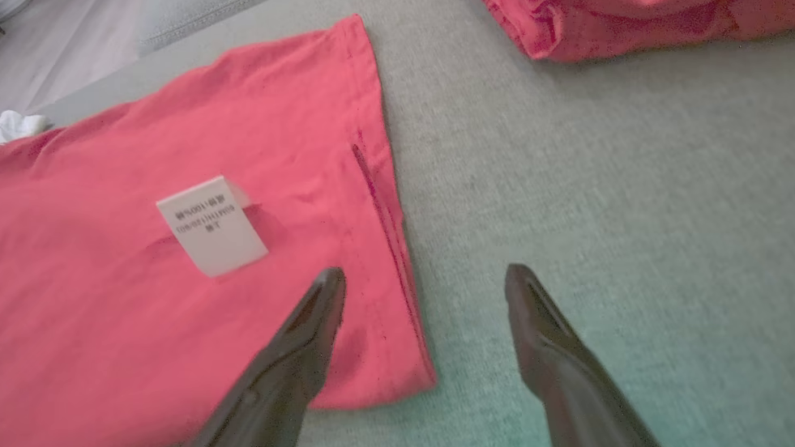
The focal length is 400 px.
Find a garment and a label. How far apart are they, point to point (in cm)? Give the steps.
Garment: pixel (102, 245), depth ≈ 19.3 cm
Label: pixel (211, 225), depth ≈ 14.8 cm
Difference across the image ≈ 7.9 cm
Depth difference = 19.3 - 14.8 = 4.5 cm
Straight-line distance = √(difference across the image² + depth difference²) = √(7.9² + 4.5²) = 9.1 cm
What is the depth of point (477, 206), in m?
0.16
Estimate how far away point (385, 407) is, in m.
0.13
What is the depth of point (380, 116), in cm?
18.8
